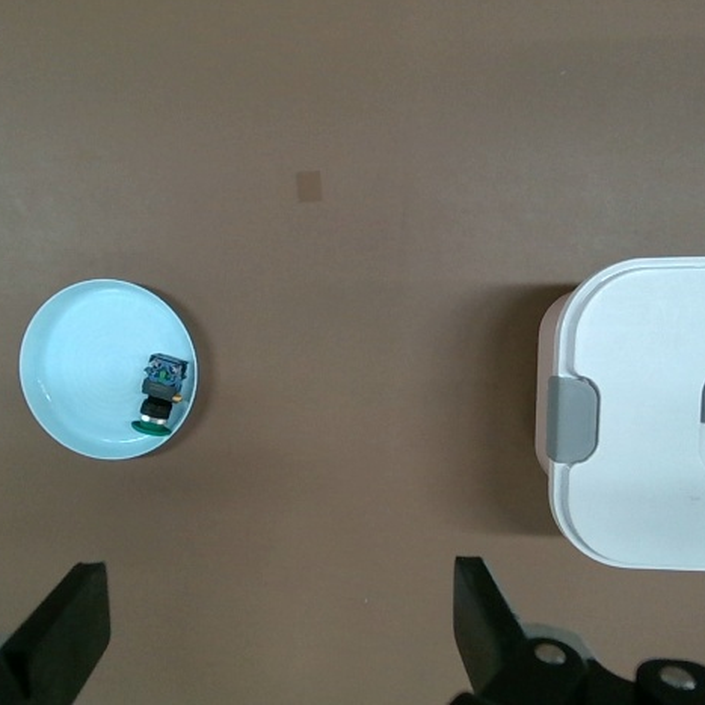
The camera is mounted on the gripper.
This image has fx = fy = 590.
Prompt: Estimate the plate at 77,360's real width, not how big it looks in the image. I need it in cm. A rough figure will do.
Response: 18

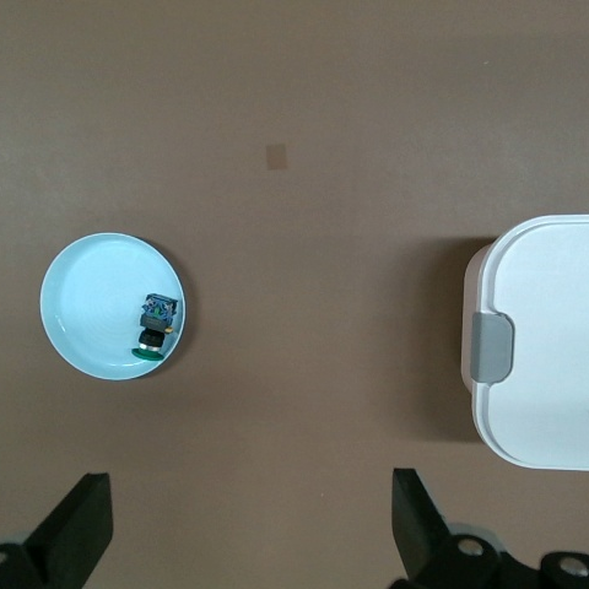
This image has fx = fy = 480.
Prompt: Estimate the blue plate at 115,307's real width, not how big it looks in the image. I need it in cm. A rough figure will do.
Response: 18

